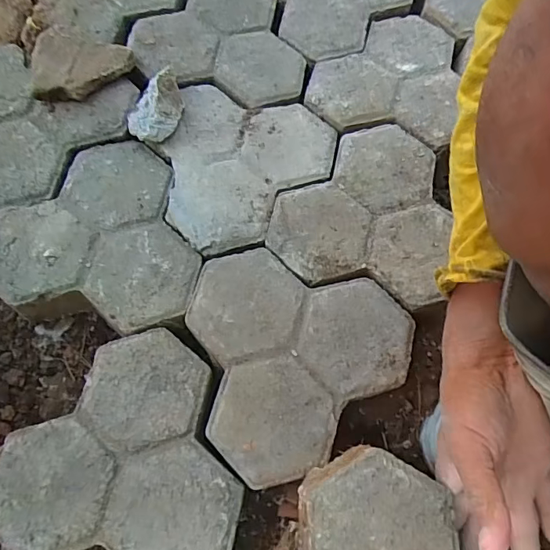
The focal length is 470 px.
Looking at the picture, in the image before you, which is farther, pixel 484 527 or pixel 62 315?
pixel 62 315

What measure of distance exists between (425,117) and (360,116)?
0.217ft

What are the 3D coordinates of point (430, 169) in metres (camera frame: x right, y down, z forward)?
(0.154, -0.104, 0.466)

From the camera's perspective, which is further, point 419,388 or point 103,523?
point 419,388

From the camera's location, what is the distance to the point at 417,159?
1.541 ft

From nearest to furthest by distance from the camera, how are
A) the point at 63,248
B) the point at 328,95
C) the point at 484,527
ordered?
the point at 484,527, the point at 63,248, the point at 328,95

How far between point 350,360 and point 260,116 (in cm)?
26.8

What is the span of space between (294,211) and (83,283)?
202 mm

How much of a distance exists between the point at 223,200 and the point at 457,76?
0.956 feet

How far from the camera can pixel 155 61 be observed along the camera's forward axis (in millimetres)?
502

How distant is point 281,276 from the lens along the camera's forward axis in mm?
422

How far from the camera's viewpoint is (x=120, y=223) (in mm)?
441

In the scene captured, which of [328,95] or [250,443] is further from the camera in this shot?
[328,95]

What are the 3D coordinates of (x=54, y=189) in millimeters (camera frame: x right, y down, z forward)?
(-212, -82, 452)

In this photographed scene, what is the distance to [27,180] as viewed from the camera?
17.64 inches

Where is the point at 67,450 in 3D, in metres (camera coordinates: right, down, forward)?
(-0.162, 0.137, 0.368)

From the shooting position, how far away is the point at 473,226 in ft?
1.01

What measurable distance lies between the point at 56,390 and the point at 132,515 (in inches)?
5.75

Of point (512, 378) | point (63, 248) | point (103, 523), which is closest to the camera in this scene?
point (512, 378)

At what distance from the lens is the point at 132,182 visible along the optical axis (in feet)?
1.50

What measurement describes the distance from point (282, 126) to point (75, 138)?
20.8 cm

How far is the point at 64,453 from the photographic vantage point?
0.37 m

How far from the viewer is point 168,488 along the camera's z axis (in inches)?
14.25
